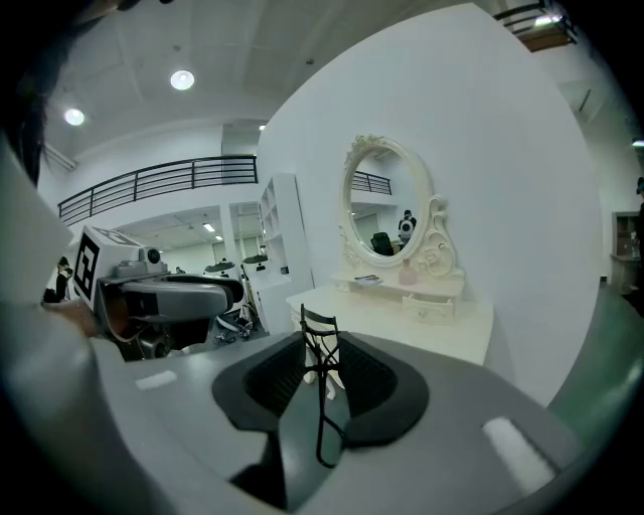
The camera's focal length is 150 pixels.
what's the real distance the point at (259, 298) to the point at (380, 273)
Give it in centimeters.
The distance is about 112.5 centimeters.
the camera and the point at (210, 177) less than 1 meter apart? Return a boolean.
false
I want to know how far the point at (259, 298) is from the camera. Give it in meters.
The depth is 1.357 meters.
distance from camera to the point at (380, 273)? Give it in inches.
Roughly 30.5 inches.
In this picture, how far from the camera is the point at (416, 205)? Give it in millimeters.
I'd estimate 571 millimeters.
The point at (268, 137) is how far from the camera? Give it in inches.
90.2 inches from the camera.
